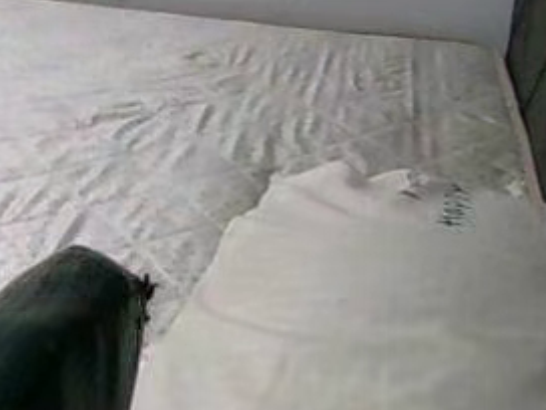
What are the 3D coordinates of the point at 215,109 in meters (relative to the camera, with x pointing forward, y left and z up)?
(1.097, 0.072, 0.123)

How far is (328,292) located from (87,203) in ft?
1.459

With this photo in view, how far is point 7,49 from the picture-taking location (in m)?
1.256

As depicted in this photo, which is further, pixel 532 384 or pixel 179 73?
pixel 179 73

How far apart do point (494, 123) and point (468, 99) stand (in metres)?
0.082

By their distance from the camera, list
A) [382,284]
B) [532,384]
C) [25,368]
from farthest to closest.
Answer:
[382,284], [532,384], [25,368]

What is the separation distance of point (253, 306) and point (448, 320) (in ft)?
0.404

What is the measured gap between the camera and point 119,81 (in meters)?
1.166

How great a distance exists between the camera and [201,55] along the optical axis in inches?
50.08

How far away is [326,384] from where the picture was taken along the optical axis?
41.7 centimetres

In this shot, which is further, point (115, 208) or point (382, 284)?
point (115, 208)

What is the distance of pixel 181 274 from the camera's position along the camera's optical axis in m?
0.776

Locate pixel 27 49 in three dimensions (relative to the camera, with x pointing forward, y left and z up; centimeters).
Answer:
(126.0, 35.7, 22.5)

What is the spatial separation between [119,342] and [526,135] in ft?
3.386

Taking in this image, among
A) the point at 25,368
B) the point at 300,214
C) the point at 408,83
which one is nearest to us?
the point at 25,368

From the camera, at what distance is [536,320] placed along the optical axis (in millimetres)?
481

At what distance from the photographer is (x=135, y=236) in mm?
830

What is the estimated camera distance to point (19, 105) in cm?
108.5

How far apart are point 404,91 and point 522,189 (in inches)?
11.54

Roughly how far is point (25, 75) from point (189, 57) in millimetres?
236

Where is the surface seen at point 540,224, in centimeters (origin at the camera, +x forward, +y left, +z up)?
(59.7, -20.0, -1.5)

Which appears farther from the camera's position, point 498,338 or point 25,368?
point 498,338

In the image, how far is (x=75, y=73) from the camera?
1189mm
